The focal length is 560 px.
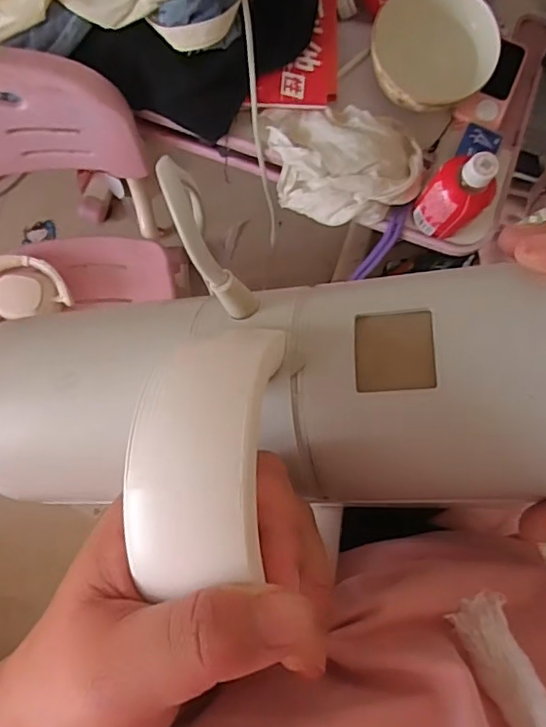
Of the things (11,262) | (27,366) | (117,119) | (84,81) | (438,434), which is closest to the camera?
(438,434)

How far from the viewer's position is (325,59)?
66.7cm

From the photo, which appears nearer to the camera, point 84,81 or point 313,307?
point 313,307

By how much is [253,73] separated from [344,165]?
0.146 m

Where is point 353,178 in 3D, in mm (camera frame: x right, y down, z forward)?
(92, -213, 647)

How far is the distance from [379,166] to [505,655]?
1.863 ft

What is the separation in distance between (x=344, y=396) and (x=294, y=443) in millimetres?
24

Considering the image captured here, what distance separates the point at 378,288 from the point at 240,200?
1317 mm

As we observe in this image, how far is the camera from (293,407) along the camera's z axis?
0.635 ft

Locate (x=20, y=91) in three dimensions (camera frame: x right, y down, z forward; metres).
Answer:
(-0.272, -0.295, 0.609)

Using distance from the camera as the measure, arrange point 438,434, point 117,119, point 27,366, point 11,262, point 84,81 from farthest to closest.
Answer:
point 11,262, point 117,119, point 84,81, point 27,366, point 438,434

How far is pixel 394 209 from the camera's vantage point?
2.233 ft

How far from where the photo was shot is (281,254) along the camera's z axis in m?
1.277

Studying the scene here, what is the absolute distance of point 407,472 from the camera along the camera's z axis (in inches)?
7.76

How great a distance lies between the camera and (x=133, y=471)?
0.157m

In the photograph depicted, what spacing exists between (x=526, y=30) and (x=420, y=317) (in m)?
0.736

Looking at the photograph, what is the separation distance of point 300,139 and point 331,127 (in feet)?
0.142

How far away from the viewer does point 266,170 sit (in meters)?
0.718

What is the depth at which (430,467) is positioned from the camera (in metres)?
0.193

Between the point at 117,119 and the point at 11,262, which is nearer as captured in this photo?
the point at 117,119

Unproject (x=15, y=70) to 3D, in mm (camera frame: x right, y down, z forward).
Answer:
(-269, -307, 591)

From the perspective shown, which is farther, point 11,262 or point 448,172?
point 11,262

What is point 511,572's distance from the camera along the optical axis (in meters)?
0.217
